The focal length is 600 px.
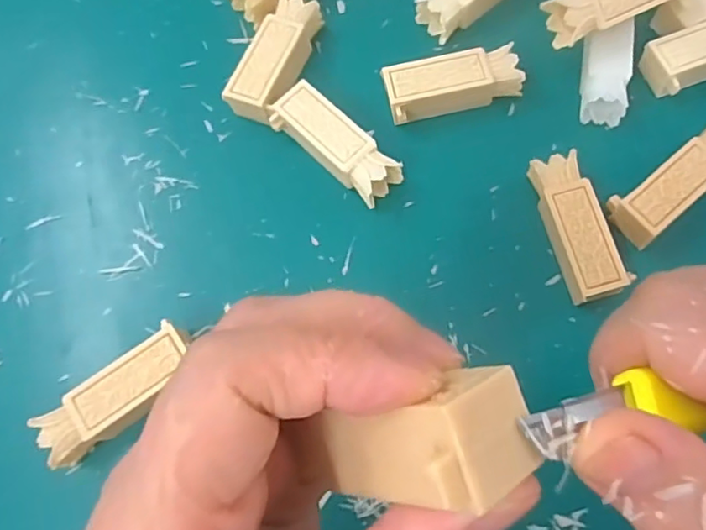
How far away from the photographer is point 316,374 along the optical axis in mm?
106

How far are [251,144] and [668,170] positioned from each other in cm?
18.6

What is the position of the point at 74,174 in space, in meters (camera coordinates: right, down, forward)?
(-0.127, -0.043, 0.290)

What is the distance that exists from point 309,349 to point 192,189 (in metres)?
0.193

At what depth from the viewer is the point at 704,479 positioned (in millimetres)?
111

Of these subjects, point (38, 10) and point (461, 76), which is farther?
point (38, 10)

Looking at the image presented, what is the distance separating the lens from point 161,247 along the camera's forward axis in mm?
275

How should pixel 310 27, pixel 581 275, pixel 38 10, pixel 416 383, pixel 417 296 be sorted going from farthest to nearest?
1. pixel 38 10
2. pixel 310 27
3. pixel 417 296
4. pixel 581 275
5. pixel 416 383

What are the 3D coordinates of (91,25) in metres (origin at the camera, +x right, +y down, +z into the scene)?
(-0.133, -0.124, 0.314)

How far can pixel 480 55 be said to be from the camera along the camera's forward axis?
10.18 inches

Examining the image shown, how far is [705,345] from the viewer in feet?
0.386

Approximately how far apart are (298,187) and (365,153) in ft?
0.127

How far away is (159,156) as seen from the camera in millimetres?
288

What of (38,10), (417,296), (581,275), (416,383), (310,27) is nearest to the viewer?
(416,383)

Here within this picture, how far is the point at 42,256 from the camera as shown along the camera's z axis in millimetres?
282

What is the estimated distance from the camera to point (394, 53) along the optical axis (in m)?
0.288

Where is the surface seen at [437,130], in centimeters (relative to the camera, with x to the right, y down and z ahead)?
(4.0, -6.3, 27.3)

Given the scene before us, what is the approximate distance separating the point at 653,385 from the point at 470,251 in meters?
0.135

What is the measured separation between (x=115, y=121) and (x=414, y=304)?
168mm

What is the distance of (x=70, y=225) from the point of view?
0.928 feet

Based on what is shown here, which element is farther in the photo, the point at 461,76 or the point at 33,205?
the point at 33,205

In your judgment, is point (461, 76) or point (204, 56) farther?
point (204, 56)
